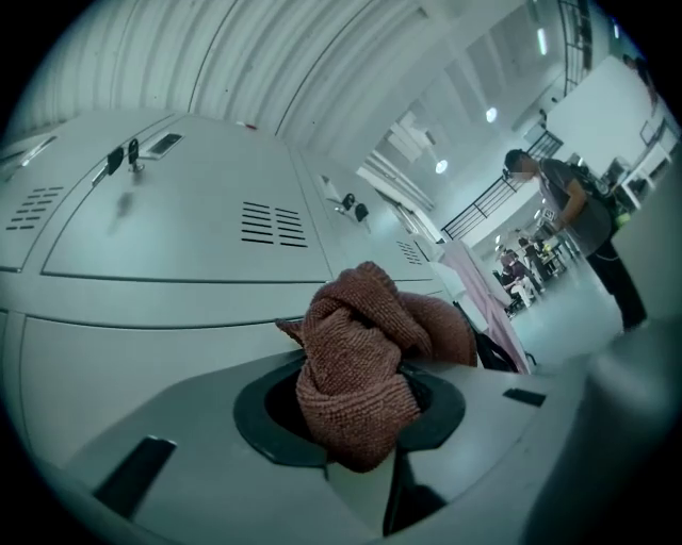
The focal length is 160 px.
Need depth of the cloth at (362, 363) from the camera. Answer in millimeters. Tell me briefly. -> I'd estimate 62 mm.
Along the viewing direction, how far away is point (482, 280), in millimeters? Tell me briefly. -> 703 mm.
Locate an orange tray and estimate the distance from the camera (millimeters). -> No orange tray in view, so I can't say.
Quick one: depth of point (413, 335), in millimeters? Tell me briefly. -> Approximately 76 mm.
